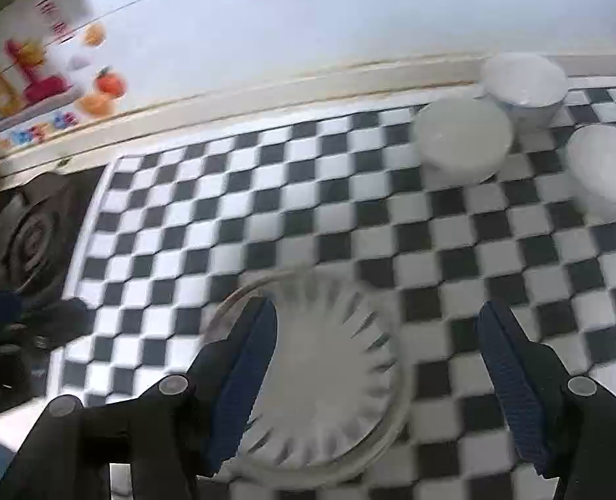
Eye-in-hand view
Distance (the spot at x=190, y=428, the spot at x=317, y=25) (metres) ... 0.534
depth order the spot at x=476, y=51 vs the spot at x=190, y=428 - farther ... spot at x=476, y=51
larger camera distance the spot at x=206, y=197 or the spot at x=323, y=378 ... spot at x=206, y=197
the spot at x=122, y=280 depth (metres) ... 0.508
distance camera to the spot at x=317, y=25 (metres) ... 0.494
viewer distance to the spot at x=126, y=14 (metres) ... 0.477
the spot at x=126, y=14 to the spot at x=323, y=378 dist (metres) ... 0.535
